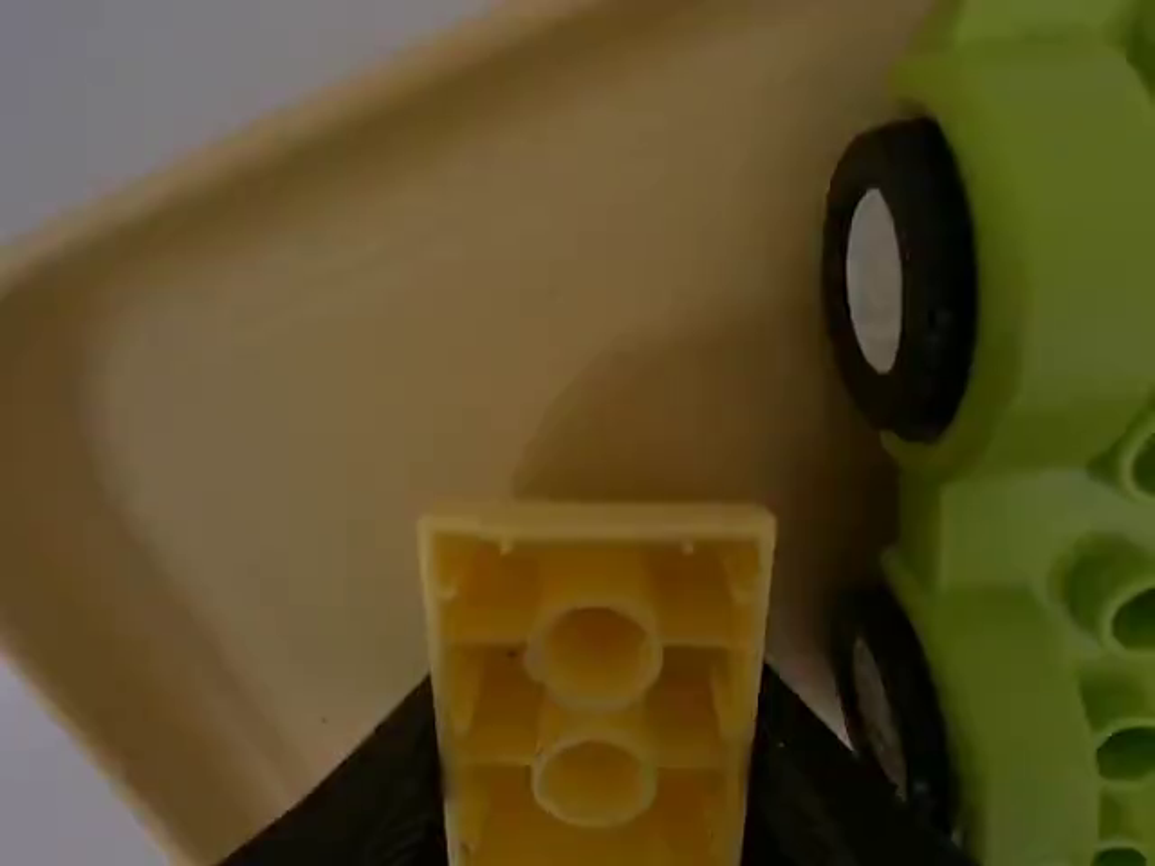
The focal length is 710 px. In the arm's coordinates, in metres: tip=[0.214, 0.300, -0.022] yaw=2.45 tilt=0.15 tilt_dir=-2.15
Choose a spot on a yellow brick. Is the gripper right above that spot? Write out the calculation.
Yellow brick: pixel (596, 693)
Spot straight below the gripper: (596, 695)
Gap right in the image ≈ -0.001 m
Gap up in the image ≈ 0.016 m
Image right, in the arm's axes = (cos(yaw), sin(yaw)) = (cos(2.45), sin(2.45)) = (-0.770, 0.638)
Image up, in the arm's axes = (-sin(yaw), cos(yaw)) = (-0.638, -0.770)
Move = gap right * image right + gap up * image up = -0.001 * (-0.770, 0.638) + 0.016 * (-0.638, -0.770) = (-0.009, -0.013) m
Goal = tip + move = (0.214, 0.300) + (-0.009, -0.013) = (0.205, 0.287) m
Distance to move = sqrt((-0.009)^2 + (-0.013)^2) = 0.016 m
Lined up (within 0.02 m)? 0.016 < 0.02, so yes
